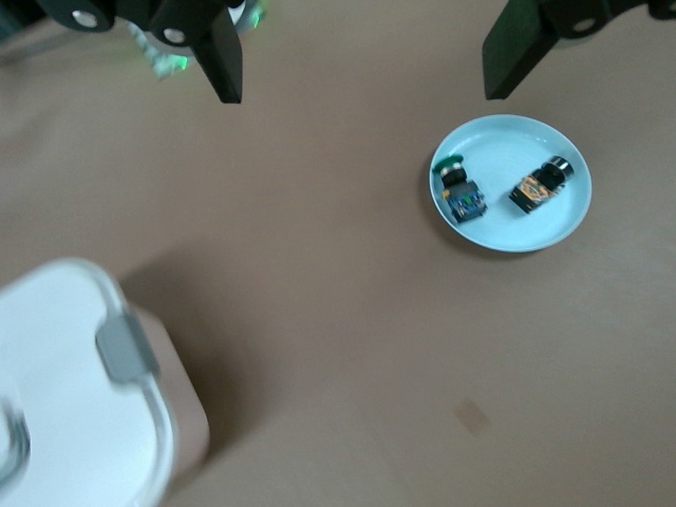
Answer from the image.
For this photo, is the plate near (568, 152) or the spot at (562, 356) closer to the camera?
The spot at (562, 356) is closer to the camera.

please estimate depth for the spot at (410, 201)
The depth is 20.5 inches.

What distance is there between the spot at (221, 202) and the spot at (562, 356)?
roughly 17.8 inches

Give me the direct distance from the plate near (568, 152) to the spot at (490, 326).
It's about 9.6 inches.

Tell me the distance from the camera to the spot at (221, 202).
Its depth is about 21.8 inches.

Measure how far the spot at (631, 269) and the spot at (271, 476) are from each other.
Looks like 18.1 inches.

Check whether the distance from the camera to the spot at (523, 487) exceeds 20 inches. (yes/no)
no

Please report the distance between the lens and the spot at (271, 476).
Roughly 17.0 inches from the viewpoint.

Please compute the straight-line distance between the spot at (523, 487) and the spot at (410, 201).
I'd say 13.1 inches.

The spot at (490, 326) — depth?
About 18.0 inches.

